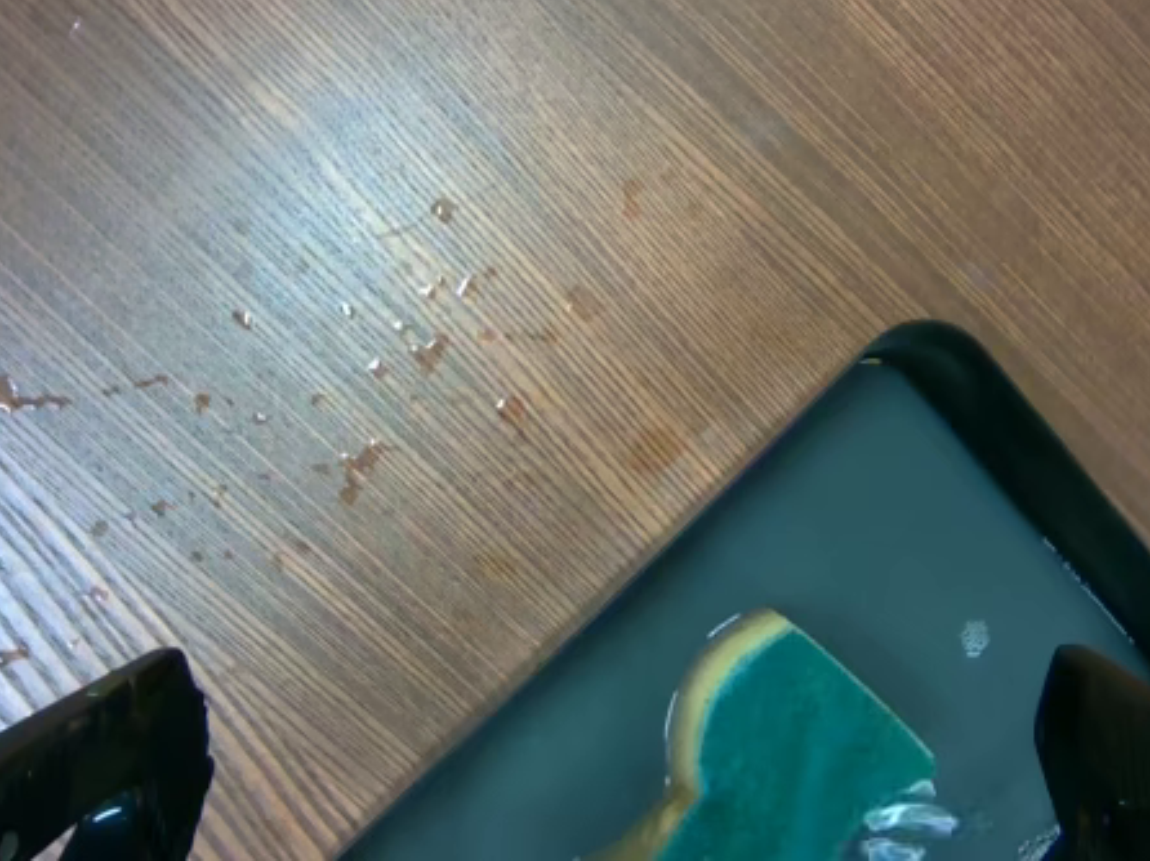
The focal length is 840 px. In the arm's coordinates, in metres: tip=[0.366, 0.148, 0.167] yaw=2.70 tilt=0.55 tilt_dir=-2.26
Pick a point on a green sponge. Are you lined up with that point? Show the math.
Green sponge: at (790, 723)
Where the gripper would land: (536, 546)
Offset right in the picture ≈ 0.074 m
Offset up in the picture ≈ -0.050 m
Picture right, in the arm's axes = (cos(yaw), sin(yaw)) = (cos(2.70), sin(2.70)) = (-0.904, 0.427)
Picture up, in the arm's axes = (-sin(yaw), cos(yaw)) = (-0.427, -0.904)
Move = offset right × picture right + offset up × picture up = 0.074 × (-0.904, 0.427) + (-0.050) × (-0.427, -0.904) = (-0.046, 0.077) m
Target = tip + move = (0.366, 0.148) + (-0.046, 0.077) = (0.320, 0.225) m
Length of the move = √((-0.046)² + 0.077²) = 0.090 m
Lined up (within 0.02 m)? 0.090 ≥ 0.02, so no
